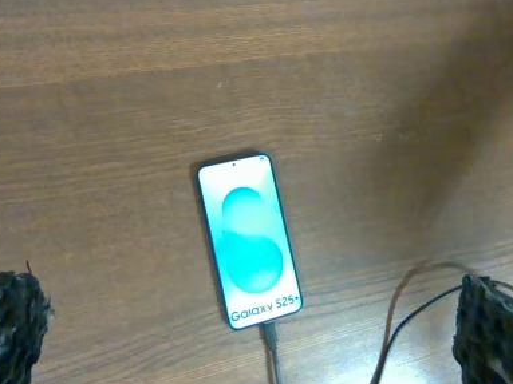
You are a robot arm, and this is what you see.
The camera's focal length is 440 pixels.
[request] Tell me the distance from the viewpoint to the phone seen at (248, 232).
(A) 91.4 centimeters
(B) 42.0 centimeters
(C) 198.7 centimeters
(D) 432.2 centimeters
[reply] B
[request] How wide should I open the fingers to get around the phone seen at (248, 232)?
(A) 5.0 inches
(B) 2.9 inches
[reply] B
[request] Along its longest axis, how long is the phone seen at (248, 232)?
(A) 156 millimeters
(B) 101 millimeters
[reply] A
